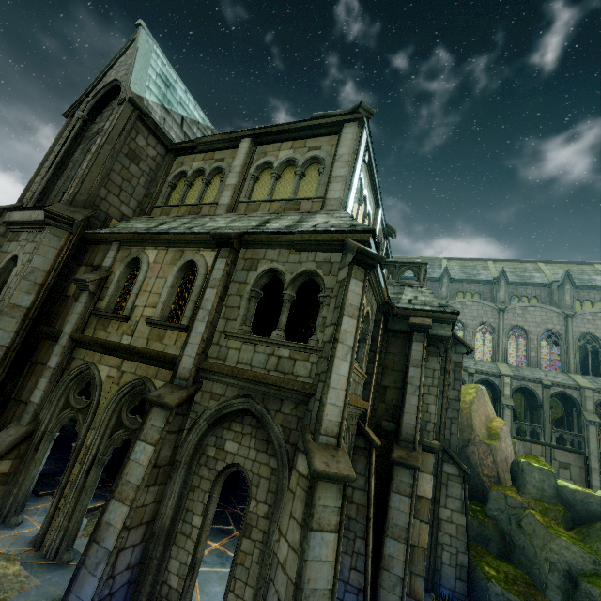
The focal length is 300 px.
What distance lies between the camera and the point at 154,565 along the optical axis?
603cm

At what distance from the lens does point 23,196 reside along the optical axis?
39.2 feet

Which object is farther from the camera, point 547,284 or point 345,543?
point 547,284

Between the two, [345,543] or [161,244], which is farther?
[161,244]

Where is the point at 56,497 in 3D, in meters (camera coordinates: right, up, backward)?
(-5.86, -4.73, -7.22)

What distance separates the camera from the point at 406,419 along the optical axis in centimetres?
948

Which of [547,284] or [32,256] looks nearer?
[32,256]

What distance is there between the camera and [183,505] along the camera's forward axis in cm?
645

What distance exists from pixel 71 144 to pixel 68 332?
9004 millimetres

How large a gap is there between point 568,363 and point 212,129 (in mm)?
38140

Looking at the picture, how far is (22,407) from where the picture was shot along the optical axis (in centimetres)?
898

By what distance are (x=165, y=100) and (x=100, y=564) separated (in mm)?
17131

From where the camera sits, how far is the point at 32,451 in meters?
8.12

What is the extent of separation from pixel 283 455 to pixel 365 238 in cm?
488

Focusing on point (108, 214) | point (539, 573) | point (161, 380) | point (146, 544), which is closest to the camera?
point (146, 544)

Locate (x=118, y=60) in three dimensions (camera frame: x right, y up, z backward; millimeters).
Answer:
(-8357, 11035, -13820)

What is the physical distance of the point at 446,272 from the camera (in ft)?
124

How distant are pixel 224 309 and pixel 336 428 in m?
3.95

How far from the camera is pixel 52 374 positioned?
8.70m

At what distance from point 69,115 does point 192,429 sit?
48.8 ft

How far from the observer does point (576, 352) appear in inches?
1197

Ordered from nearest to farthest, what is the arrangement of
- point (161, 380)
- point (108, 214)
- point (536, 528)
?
point (161, 380)
point (536, 528)
point (108, 214)

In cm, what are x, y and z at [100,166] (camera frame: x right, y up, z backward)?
(-740, 494, -1109)
